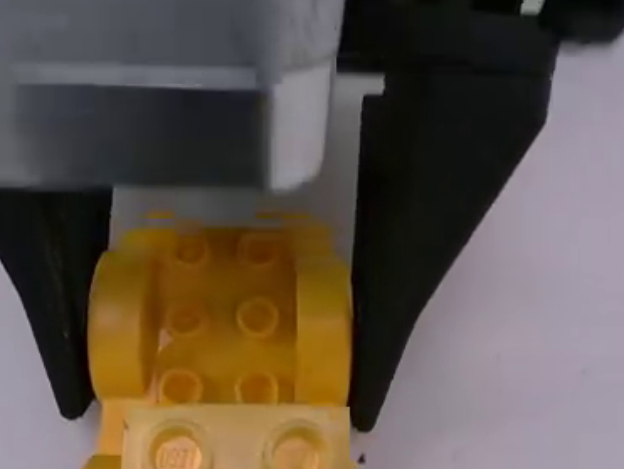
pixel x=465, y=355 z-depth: 170 millimeters
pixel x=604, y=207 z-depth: 192 millimeters
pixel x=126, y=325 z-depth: 131 millimeters
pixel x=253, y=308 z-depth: 143 millimeters
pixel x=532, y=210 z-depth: 190 millimeters
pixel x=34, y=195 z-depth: 112 millimeters
